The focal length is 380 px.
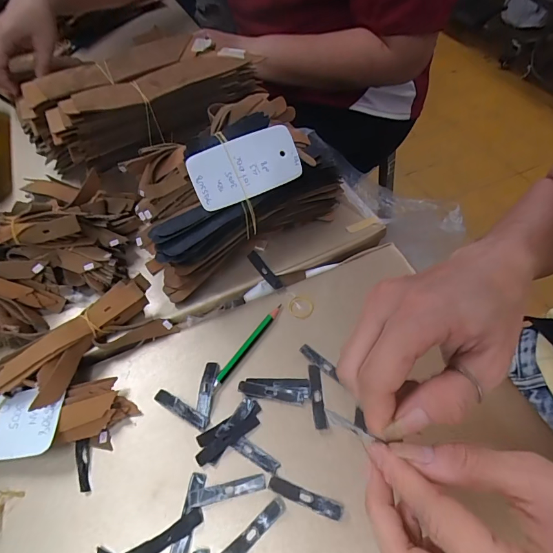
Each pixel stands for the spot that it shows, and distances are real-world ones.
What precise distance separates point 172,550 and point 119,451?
0.263ft

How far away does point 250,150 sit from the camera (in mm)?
351

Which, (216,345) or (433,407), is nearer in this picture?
(433,407)

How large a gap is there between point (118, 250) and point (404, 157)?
1.455 m

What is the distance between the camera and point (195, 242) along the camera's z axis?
1.090ft

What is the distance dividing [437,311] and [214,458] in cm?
20.2

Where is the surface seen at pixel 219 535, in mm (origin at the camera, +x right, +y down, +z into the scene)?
(-38, 173, 255)

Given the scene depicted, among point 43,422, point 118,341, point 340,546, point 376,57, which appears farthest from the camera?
point 376,57

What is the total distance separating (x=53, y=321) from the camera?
0.355 meters

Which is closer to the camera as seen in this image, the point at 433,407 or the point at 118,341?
the point at 433,407

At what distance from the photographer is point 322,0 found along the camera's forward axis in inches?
24.75

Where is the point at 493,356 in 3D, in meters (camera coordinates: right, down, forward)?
(0.103, 0.038, 0.181)

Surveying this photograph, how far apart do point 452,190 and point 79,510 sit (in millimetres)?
1897

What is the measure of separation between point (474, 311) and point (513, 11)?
9.274ft

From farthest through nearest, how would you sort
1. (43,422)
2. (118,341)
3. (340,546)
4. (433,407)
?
(118,341) > (43,422) > (340,546) > (433,407)

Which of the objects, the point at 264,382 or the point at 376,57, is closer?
the point at 264,382

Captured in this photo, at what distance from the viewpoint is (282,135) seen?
0.361 metres

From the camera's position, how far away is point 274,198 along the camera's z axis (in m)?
0.370

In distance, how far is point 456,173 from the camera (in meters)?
1.775

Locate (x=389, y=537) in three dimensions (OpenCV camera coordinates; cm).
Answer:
(4.8, 11.0, 16.1)

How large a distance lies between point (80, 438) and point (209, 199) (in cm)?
21.9

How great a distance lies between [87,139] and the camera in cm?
40.3

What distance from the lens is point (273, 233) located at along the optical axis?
0.406 m
